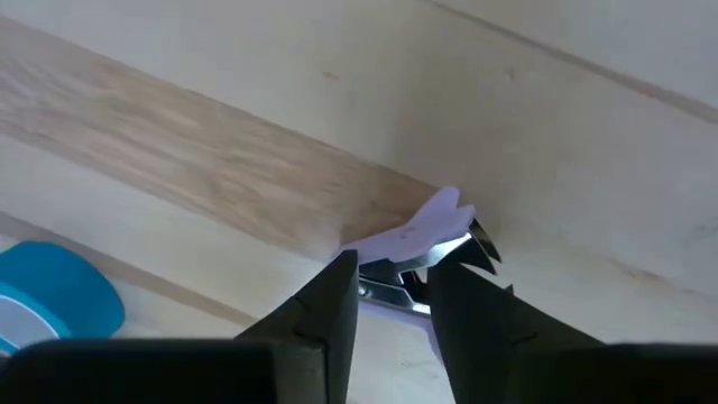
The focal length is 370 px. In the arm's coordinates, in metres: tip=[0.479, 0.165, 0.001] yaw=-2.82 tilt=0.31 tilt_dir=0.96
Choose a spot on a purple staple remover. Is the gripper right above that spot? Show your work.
Purple staple remover: pixel (442, 231)
Going straight down, the gripper lands at: (394, 265)
Offset right in the picture: about 0.012 m
Offset up in the picture: about 0.012 m
Picture right, in the arm's axes = (cos(yaw), sin(yaw)) = (cos(-2.82), sin(-2.82)) = (-0.949, -0.316)
Picture up, in the arm's axes = (-sin(yaw), cos(yaw)) = (0.316, -0.949)
Move = offset right * picture right + offset up * picture up = 0.012 * (-0.949, -0.316) + 0.012 * (0.316, -0.949) = (-0.008, -0.015) m
Target = tip + move = (0.479, 0.165) + (-0.008, -0.015) = (0.471, 0.150) m
Length of the move = sqrt((-0.008)^2 + (-0.015)^2) = 0.017 m
Lined up (within 0.02 m)? 0.017 < 0.02, so yes
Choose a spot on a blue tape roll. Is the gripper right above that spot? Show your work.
Blue tape roll: pixel (61, 303)
Going straight down, the gripper lands at: (394, 265)
Offset right in the picture: about -0.139 m
Offset up in the picture: about -0.044 m
Picture right, in the arm's axes = (cos(yaw), sin(yaw)) = (cos(-2.82), sin(-2.82)) = (-0.949, -0.316)
Picture up, in the arm's axes = (-sin(yaw), cos(yaw)) = (0.316, -0.949)
Move = offset right * picture right + offset up * picture up = -0.139 * (-0.949, -0.316) + (-0.044) * (0.316, -0.949) = (0.118, 0.086) m
Target = tip + move = (0.479, 0.165) + (0.118, 0.086) = (0.597, 0.251) m
Length of the move = sqrt(0.118^2 + 0.086^2) = 0.146 m
Lined up (within 0.02 m)? 0.146 >= 0.02, so no
